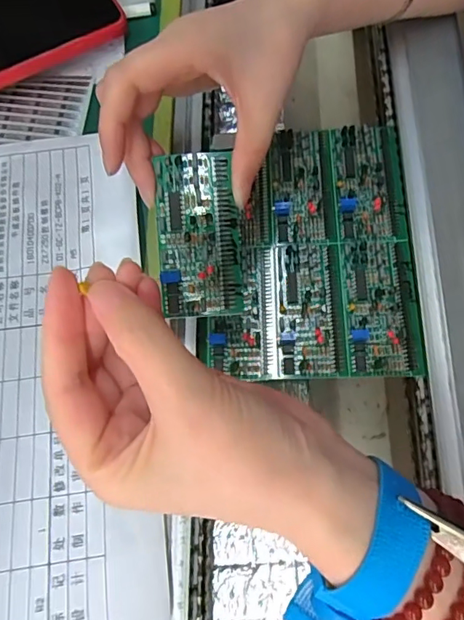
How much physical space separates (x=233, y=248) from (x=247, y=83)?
0.264ft

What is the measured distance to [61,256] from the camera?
0.961 ft

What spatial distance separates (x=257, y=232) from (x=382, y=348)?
10.4 cm

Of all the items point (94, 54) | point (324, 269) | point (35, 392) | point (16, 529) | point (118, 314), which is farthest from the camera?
point (94, 54)

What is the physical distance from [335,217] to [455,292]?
0.276 ft

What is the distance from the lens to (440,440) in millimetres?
259

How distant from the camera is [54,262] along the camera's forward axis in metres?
0.292

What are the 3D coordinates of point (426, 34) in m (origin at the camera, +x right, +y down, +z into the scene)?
(0.132, -0.186, 0.326)

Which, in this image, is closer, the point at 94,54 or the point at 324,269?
the point at 324,269

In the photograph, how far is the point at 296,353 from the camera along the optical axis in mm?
279

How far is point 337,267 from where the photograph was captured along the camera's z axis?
0.965 ft

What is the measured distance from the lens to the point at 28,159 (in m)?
0.316

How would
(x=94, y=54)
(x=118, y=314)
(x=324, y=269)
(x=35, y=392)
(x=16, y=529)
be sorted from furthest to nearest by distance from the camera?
(x=94, y=54)
(x=324, y=269)
(x=35, y=392)
(x=16, y=529)
(x=118, y=314)

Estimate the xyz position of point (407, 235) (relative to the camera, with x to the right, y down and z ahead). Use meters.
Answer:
(0.109, -0.046, 0.297)

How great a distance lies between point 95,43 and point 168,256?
0.610 ft

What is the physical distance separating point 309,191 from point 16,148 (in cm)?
19.5

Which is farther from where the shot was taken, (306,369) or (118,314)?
(306,369)

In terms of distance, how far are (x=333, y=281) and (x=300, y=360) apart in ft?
0.176

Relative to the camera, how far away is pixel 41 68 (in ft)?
1.072

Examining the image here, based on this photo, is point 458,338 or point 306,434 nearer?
point 306,434

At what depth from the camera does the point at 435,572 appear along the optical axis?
0.164m

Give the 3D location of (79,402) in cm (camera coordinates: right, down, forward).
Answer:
(-5.2, 3.2, 16.5)

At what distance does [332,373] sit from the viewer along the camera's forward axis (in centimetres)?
27.4
